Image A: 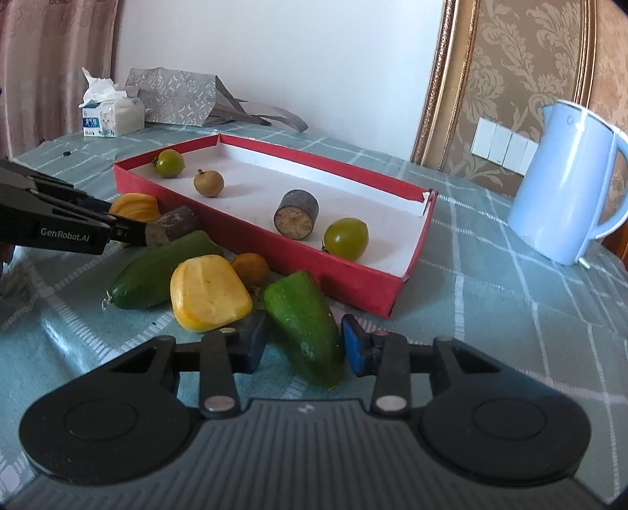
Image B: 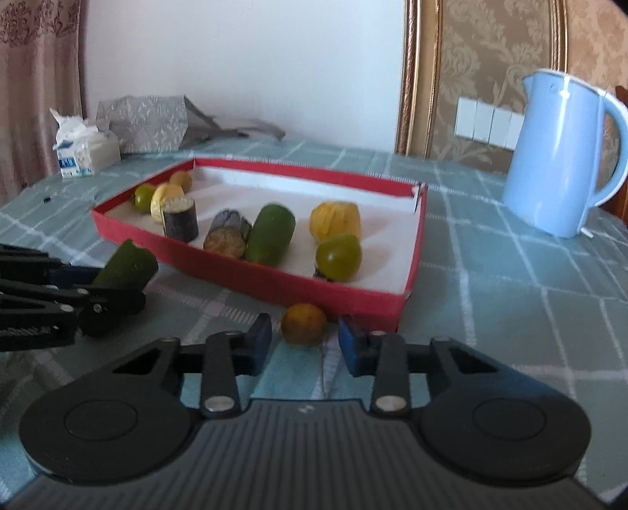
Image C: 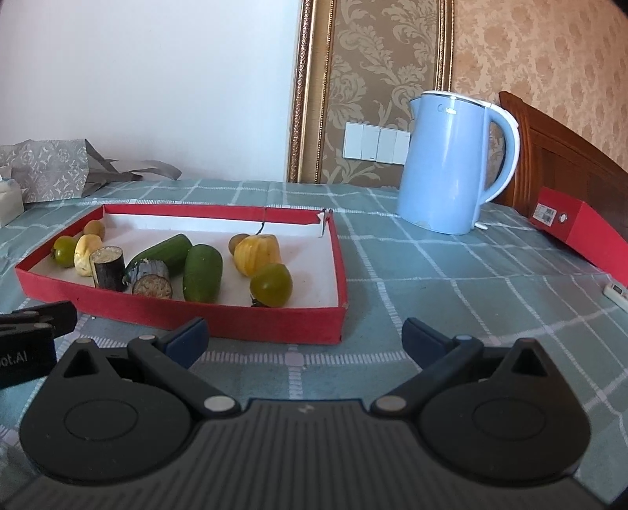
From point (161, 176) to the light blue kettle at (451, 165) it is 584 mm.
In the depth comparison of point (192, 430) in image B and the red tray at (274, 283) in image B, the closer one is point (192, 430) in image B.
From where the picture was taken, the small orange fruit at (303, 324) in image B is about 149 mm away.
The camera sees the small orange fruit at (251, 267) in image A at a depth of 184 mm.
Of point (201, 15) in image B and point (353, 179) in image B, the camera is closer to point (353, 179) in image B.
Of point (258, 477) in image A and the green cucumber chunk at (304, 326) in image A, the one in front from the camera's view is point (258, 477) in image A.
